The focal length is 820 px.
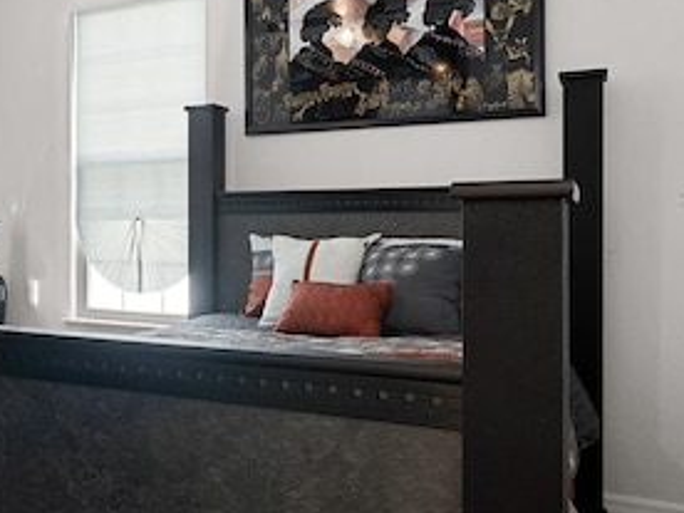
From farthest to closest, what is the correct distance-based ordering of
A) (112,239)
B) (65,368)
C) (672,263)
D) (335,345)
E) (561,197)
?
(112,239), (672,263), (335,345), (65,368), (561,197)

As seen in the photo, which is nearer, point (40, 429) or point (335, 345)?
point (40, 429)

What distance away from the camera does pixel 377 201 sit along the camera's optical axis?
148 inches

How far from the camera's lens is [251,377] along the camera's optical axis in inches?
57.1

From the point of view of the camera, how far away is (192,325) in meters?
3.36

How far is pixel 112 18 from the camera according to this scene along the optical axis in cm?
453

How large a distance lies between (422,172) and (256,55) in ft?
3.41

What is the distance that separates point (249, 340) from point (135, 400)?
4.42 feet

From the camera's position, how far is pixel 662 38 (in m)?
3.54

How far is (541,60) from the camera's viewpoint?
144 inches

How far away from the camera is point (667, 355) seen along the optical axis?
11.6 feet

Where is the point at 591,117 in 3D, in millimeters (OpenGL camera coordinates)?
(938, 543, -3463)

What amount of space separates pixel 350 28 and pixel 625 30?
3.77 ft

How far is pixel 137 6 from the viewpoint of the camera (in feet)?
14.6

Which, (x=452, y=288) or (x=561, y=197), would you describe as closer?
(x=561, y=197)

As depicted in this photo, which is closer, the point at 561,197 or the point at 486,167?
the point at 561,197

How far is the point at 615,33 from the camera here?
11.8 feet

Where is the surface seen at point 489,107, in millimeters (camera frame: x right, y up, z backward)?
(605, 640, -3726)

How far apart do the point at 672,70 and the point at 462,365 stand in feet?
8.56

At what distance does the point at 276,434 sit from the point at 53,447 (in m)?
0.50

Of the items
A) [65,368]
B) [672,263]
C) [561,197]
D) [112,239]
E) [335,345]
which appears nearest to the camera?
[561,197]

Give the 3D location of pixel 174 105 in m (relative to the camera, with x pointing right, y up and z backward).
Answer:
(-0.92, 0.82, -4.39)

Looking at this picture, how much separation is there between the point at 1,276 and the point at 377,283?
252 cm
